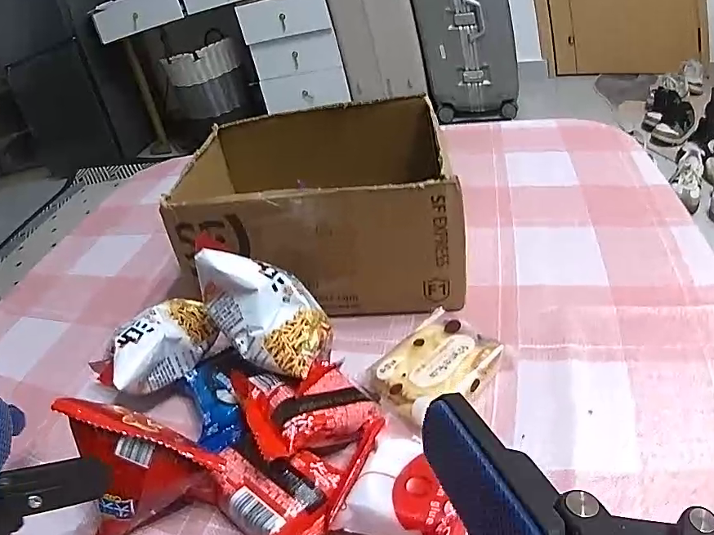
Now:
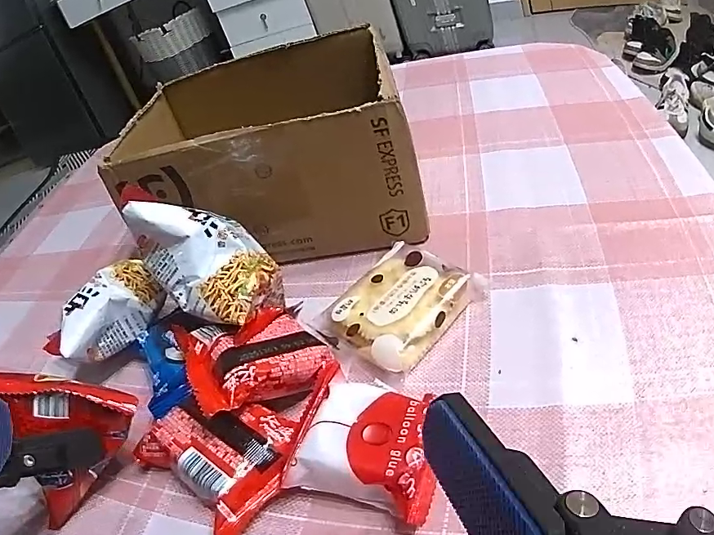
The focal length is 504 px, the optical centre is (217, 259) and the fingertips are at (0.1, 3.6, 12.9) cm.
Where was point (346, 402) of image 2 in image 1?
[393, 455]
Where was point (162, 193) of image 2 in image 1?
[221, 238]
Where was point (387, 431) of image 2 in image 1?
[427, 484]
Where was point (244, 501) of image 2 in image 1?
out of view
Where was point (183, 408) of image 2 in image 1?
[236, 449]
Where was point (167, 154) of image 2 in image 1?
[233, 203]
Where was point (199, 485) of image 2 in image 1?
[250, 523]
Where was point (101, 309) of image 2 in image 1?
[155, 346]
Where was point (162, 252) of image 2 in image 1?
[227, 300]
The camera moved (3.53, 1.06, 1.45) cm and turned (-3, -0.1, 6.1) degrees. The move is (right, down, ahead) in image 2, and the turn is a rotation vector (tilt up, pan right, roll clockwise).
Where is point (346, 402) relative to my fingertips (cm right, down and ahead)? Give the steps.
In image 1: (393, 455)
Lens distortion: too large to triangulate
Depth by eye ≈ 19.7 cm
Right of the camera ≈ 5.3 cm
Down from the camera ≈ 5.9 cm
From the fingertips = (right, down, depth) - fingertips = (5.3, 5.9, 19.7) - (0.1, 3.6, 12.9) = (5.2, 2.3, 6.8) cm
Between the fingers? no
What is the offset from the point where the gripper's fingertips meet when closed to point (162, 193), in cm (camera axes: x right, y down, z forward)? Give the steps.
In image 1: (221, 238)
Lens distortion: small
Corrected for the turn = (221, 238) rotated by (3, 0.1, -6.1) degrees = (218, 211)
Shift in x = 218 - 162 = 56 px
Pixels from centre = 218 - 217 = 1 px
Depth = (focal length · move right - pixels from centre · move ahead) / shift = (504 · 3.53 - 1 · 1.45) / 56 = (1779.12 - 1.45) / 56 = 1777.67 / 56 = 31.7 cm
Right of the camera = (x - centre x) · depth / focal length = (162 - 217) · 31.7 / 504 = -3.5 cm
Down from the camera = (y - centre y) · depth / focal length = (193 - 259) · 31.7 / 504 = -4.2 cm
From the fingertips = (right, down, depth) - fingertips = (-3.5, -4.2, 31.7) - (0.1, 3.6, 12.9) = (-3.6, -7.8, 18.8) cm
Between the fingers? no
